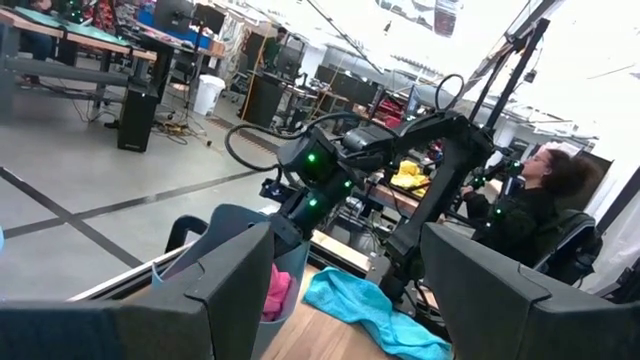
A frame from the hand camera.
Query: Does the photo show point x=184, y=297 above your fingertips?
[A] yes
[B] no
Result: [B] no
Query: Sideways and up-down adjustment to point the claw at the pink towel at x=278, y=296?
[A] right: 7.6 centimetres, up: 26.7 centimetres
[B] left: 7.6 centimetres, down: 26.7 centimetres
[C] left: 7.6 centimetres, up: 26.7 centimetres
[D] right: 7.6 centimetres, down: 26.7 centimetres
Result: [B] left: 7.6 centimetres, down: 26.7 centimetres
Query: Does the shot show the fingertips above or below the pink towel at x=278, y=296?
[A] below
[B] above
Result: [B] above
